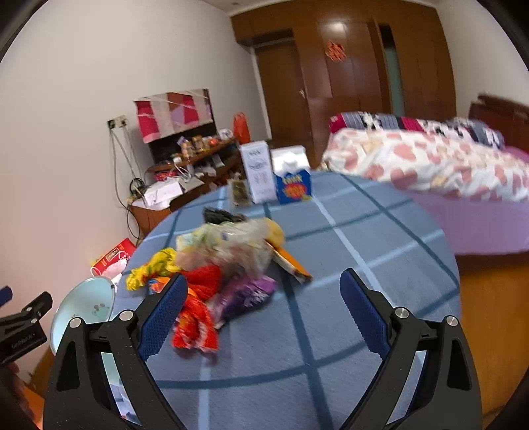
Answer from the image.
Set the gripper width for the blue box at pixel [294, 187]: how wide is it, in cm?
7.5 cm

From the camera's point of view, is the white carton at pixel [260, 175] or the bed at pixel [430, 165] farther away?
the bed

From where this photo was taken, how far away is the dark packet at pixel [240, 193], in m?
0.486 m

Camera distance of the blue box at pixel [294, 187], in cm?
42.0 cm

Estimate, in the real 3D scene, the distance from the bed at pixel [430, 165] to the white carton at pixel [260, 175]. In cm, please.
68.5 cm

